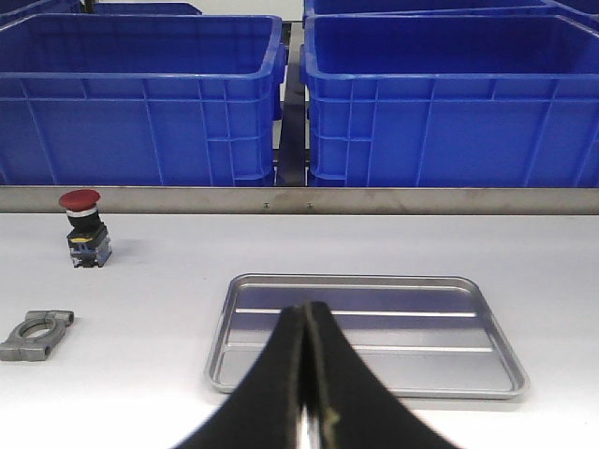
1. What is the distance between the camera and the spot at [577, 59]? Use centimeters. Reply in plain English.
The depth of the spot at [577, 59] is 70.3 centimeters.
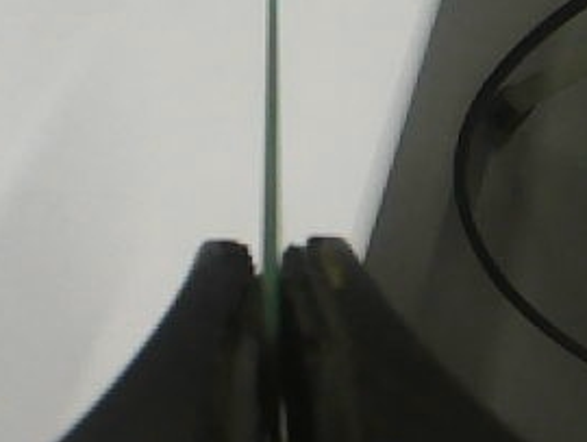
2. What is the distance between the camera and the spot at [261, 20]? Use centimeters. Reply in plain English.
The depth of the spot at [261, 20] is 35.7 centimeters.
